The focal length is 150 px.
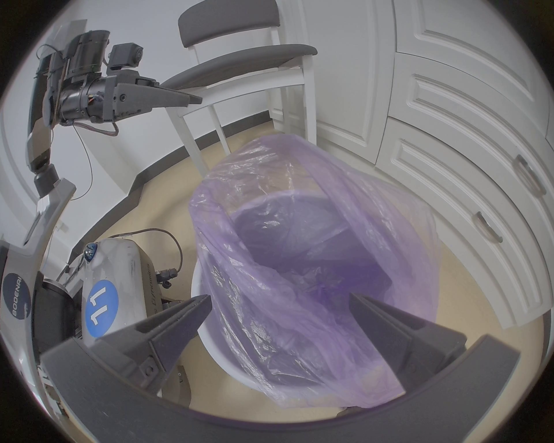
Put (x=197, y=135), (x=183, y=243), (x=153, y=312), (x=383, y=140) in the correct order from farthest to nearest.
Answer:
(x=197, y=135), (x=183, y=243), (x=383, y=140), (x=153, y=312)

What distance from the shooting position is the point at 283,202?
198 mm

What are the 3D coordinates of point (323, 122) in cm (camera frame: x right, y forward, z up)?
(19.8, 55.5, 42.6)

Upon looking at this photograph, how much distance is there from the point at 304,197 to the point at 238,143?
929 mm

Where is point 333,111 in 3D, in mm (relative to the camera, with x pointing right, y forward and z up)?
(215, 475, 422)

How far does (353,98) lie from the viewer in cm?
36.9

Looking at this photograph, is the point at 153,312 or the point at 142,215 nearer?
the point at 153,312

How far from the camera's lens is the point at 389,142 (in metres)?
0.358

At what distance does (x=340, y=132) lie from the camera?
51.2cm

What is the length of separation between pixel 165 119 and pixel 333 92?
1011 mm

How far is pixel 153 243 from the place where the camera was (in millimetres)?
509

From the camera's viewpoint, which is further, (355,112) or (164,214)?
(164,214)

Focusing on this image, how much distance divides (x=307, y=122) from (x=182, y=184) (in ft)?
2.360

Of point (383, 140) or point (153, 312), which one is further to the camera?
point (383, 140)

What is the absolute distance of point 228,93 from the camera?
0.858 feet

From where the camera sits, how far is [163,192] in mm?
737

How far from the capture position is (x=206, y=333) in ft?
0.369

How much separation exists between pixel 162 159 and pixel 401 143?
133.0 centimetres

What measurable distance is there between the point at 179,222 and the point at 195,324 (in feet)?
1.988

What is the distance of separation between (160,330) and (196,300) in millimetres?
32

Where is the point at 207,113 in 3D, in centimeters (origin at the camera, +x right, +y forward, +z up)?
(-49.1, 84.6, 75.7)

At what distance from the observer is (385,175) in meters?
0.440

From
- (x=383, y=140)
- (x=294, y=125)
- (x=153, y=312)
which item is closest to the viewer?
(x=153, y=312)
